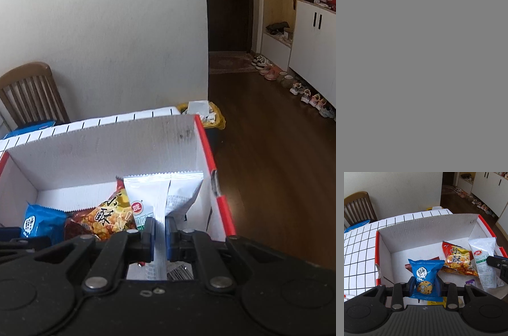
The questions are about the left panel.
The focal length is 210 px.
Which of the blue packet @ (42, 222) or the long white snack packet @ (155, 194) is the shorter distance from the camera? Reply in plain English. Weighing the blue packet @ (42, 222) against the long white snack packet @ (155, 194) for camera distance, the nearer is the long white snack packet.
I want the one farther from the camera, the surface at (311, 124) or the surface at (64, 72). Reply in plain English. Between the surface at (64, 72) and the surface at (311, 124), the one that lies farther from the camera is the surface at (311, 124).
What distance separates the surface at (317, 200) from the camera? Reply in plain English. The surface at (317, 200) appears at a camera distance of 1065 mm.
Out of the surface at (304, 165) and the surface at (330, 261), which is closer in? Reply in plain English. Checking the surface at (304, 165) against the surface at (330, 261), the one with less depth is the surface at (330, 261).
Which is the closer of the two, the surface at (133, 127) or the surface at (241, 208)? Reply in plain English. Of the surface at (133, 127) and the surface at (241, 208), the camera is closer to the surface at (133, 127).
